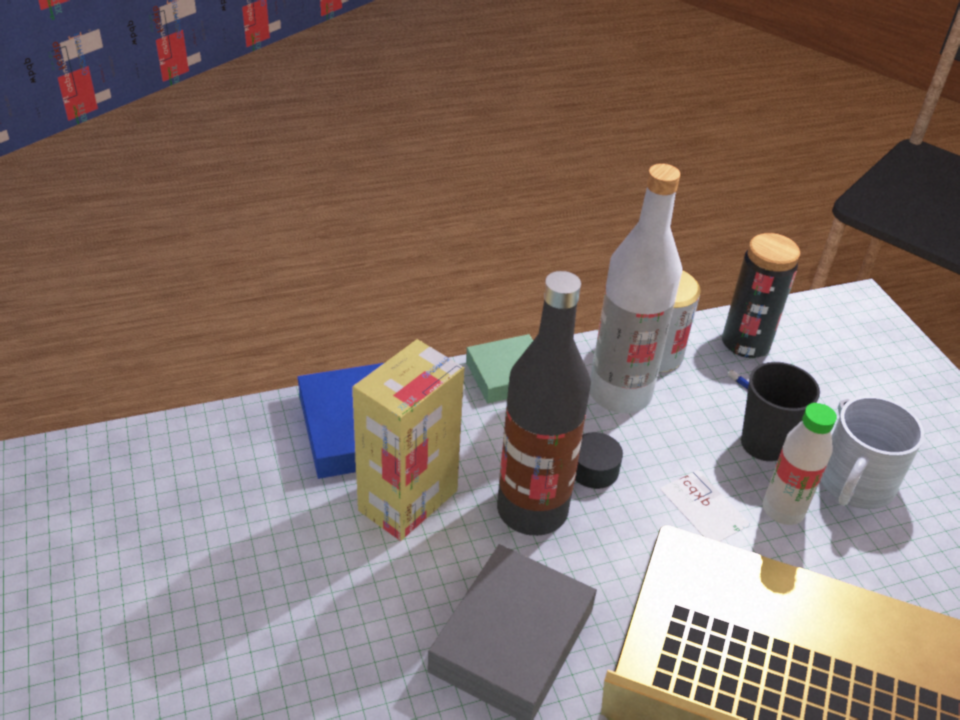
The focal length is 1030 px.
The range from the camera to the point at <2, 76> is 291 centimeters.
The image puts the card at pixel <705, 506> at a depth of 110 centimeters.
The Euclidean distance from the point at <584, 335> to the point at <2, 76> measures 232 centimeters.
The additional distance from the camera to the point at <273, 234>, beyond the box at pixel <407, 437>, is 186 centimeters.
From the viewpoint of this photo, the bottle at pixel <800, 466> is 103 centimeters away.
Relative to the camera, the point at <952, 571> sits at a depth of 105 centimeters.
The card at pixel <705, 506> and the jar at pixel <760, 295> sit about 27 centimeters from each other.
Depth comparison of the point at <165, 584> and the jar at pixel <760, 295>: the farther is the jar at pixel <760, 295>.
